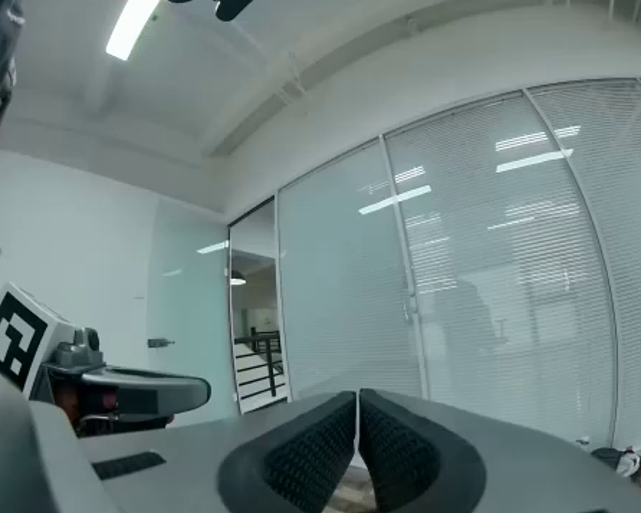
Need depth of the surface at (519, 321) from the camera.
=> 796 mm
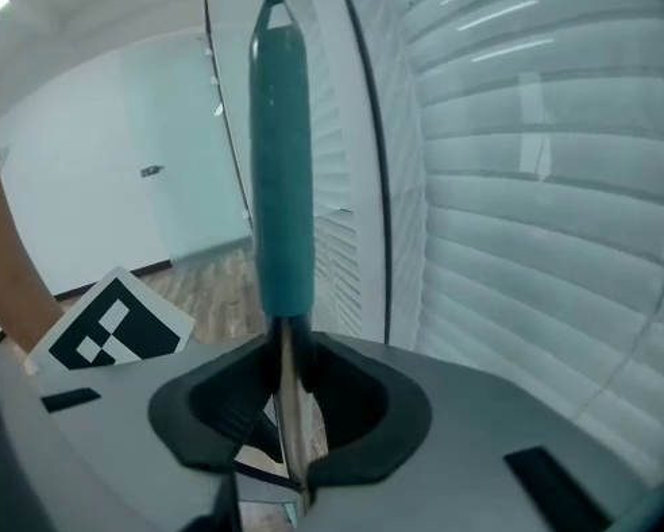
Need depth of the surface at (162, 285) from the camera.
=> 1425 mm
